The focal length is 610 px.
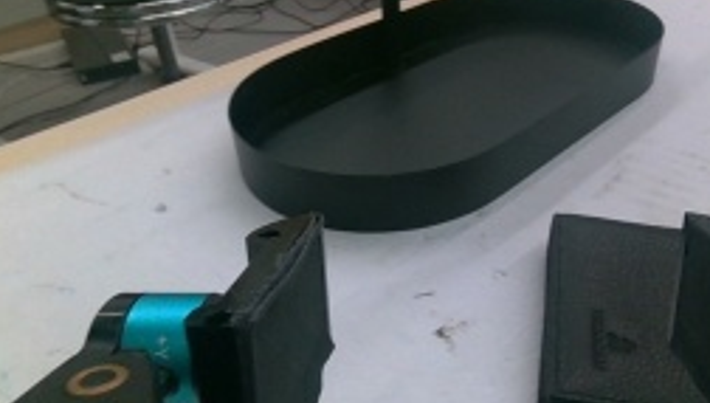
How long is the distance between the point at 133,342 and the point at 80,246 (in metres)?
0.227

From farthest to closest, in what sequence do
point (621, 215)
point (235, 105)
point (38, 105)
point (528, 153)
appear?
point (38, 105), point (235, 105), point (528, 153), point (621, 215)

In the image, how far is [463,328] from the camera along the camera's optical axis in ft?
0.728

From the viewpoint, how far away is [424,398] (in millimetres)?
198

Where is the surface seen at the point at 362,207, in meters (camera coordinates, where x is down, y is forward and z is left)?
(0.003, 0.266, -0.004)

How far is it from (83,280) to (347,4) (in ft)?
7.921

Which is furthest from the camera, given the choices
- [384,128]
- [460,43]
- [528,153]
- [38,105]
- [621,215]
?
[38,105]

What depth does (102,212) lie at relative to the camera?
12.24 inches

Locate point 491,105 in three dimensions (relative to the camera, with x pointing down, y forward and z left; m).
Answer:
(-0.057, 0.366, -0.083)

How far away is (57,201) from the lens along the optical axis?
32.3 centimetres

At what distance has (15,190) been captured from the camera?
337 millimetres

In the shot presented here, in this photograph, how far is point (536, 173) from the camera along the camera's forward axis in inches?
11.85

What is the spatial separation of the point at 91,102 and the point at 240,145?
1.810 metres

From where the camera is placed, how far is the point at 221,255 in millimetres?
274

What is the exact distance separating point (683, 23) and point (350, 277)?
369 mm

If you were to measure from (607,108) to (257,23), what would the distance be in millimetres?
2204

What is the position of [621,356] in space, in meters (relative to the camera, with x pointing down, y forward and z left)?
(0.050, 0.184, -0.086)

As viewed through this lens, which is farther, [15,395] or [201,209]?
[201,209]

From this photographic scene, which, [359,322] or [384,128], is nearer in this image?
[359,322]

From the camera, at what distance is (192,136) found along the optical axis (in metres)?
0.367

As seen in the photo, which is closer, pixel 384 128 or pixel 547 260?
pixel 547 260

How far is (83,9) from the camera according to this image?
1032mm

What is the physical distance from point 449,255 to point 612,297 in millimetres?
73
